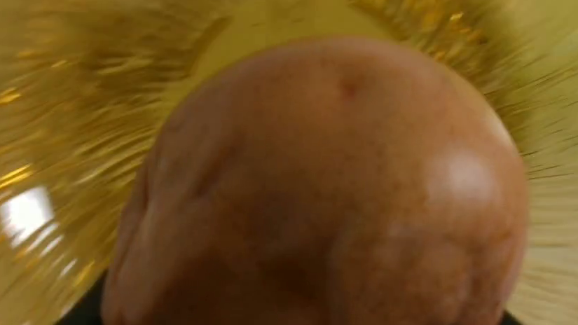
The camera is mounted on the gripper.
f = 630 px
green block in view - No
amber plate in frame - Yes
